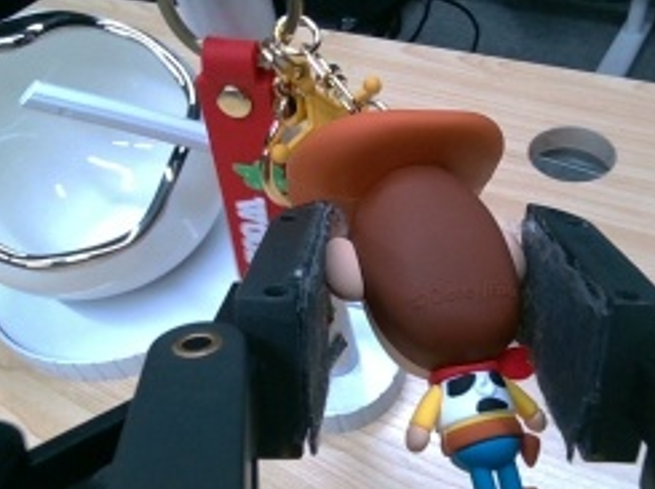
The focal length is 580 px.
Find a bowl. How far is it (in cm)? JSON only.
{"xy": [73, 204], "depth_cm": 30.8}
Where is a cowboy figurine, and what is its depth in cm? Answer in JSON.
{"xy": [423, 260], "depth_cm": 9.5}
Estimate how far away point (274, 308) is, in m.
0.073
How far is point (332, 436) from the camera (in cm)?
24.3
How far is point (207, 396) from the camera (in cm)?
6.0
